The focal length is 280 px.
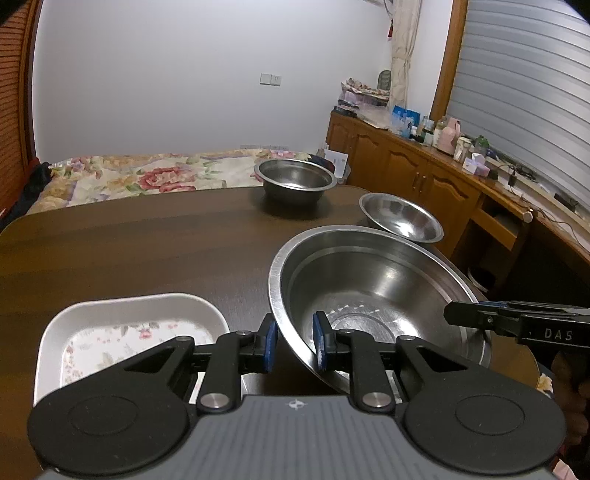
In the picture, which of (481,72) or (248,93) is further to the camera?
(248,93)

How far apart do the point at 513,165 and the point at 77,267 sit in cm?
193.8

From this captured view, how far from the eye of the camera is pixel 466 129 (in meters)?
1.503

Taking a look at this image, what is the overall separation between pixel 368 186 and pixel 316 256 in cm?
182.2

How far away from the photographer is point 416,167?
4.736 feet

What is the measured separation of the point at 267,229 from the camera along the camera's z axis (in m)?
0.359

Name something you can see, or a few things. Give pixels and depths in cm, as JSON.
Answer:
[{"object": "floral cover", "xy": [148, 177], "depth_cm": 104.3}, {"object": "white floral dish", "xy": [129, 318], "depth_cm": 18.3}, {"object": "dark wooden table", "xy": [148, 240], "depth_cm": 29.6}, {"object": "large steel bowl", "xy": [372, 281], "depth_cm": 23.7}]

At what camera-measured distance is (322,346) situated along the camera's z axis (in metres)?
0.108

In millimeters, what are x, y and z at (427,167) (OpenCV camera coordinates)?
(736, -502, 1365)

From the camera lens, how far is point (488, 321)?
163mm

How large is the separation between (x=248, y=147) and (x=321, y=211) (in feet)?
6.433

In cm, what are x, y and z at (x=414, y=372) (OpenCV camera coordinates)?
(3.5, 3.4, 7.0)

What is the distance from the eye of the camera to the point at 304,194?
0.386 meters

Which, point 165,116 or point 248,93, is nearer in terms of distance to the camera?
point 165,116

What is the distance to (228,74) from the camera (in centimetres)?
169.3

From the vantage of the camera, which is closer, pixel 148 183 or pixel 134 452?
pixel 134 452

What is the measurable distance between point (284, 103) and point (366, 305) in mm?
2204

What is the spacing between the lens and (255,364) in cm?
9.7
